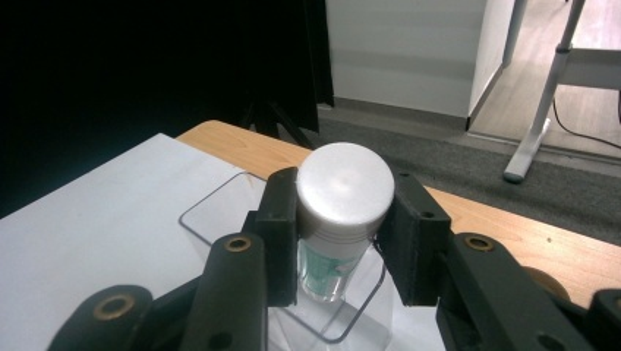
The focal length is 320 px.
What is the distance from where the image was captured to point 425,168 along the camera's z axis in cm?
136.2

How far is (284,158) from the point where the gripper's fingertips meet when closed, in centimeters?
35.9

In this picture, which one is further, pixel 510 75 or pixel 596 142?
pixel 510 75

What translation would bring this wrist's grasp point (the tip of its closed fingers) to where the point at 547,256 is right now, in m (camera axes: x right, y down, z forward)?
(0.200, 0.065, 0.165)

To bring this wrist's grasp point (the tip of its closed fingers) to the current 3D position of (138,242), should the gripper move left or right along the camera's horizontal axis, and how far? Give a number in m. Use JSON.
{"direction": "left", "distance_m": 0.193}

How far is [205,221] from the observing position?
218 mm

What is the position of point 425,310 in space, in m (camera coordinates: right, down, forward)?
(0.086, 0.101, 0.235)

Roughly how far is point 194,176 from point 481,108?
166.0 centimetres

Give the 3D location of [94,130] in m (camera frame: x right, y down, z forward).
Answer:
(-0.614, -0.126, 0.901)

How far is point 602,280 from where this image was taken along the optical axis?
0.834 feet

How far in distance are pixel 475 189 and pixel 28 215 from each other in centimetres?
129.7

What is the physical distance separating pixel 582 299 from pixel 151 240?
0.392 meters

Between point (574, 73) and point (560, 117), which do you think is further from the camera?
point (560, 117)

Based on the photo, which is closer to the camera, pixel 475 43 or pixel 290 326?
pixel 290 326

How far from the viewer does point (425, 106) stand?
62.33 inches

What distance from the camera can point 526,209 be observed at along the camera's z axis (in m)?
1.115

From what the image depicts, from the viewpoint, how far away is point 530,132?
1.377 metres

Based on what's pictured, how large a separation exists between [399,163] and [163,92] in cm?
97.9

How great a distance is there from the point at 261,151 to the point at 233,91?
35.00 inches

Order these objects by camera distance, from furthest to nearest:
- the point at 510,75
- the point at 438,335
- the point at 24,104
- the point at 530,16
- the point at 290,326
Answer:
1. the point at 530,16
2. the point at 510,75
3. the point at 24,104
4. the point at 438,335
5. the point at 290,326

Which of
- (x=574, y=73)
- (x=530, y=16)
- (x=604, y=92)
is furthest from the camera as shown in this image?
(x=530, y=16)

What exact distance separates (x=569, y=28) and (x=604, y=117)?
2.014 ft

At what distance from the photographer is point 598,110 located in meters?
1.494

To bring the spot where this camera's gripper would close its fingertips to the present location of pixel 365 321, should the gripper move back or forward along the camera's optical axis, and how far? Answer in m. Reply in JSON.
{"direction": "forward", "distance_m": 0.050}

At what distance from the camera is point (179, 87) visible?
3.563 ft

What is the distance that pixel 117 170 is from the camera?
0.463 meters

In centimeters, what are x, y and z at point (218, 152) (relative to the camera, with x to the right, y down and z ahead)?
(-14.4, -3.5, 50.4)
